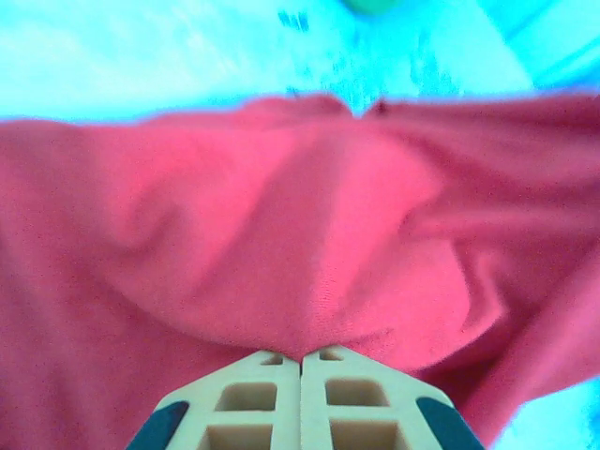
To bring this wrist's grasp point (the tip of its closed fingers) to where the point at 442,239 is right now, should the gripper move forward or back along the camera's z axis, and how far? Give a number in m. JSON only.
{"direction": "forward", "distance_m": 0.047}

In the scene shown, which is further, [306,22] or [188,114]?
[306,22]

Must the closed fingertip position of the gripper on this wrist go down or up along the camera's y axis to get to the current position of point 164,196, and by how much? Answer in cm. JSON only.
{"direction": "up", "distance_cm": 4.6}

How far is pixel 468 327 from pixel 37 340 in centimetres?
16.6

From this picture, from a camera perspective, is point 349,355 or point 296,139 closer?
point 349,355

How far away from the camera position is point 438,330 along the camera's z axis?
11.4 centimetres

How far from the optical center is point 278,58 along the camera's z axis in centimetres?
27.6

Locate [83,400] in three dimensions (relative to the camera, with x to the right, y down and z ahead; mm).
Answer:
(-86, 72, 146)

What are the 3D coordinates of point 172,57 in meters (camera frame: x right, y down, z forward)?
(-0.080, -0.106, 0.233)

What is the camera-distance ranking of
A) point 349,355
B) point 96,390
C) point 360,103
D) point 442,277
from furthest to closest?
1. point 360,103
2. point 96,390
3. point 442,277
4. point 349,355

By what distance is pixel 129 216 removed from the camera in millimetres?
160

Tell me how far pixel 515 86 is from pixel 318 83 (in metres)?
0.294

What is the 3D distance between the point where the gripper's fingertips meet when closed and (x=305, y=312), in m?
0.011

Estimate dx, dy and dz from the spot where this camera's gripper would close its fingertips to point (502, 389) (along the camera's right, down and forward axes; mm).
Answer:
(68, 21, 27)

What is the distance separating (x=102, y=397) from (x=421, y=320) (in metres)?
0.130

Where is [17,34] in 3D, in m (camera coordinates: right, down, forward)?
(-0.150, -0.101, 0.195)

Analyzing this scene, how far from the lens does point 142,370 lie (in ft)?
0.497

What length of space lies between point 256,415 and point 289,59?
0.887ft

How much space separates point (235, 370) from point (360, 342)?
0.036 metres

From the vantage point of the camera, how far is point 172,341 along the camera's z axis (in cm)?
15.2

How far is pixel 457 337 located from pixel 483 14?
0.497 meters

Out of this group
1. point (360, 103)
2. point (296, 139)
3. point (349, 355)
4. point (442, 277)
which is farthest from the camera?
point (360, 103)

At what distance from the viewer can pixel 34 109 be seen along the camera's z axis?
18.6 centimetres

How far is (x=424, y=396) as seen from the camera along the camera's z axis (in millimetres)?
64

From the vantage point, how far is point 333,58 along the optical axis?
303 mm

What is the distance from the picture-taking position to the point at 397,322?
106mm

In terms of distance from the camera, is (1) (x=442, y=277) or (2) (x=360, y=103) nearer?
(1) (x=442, y=277)
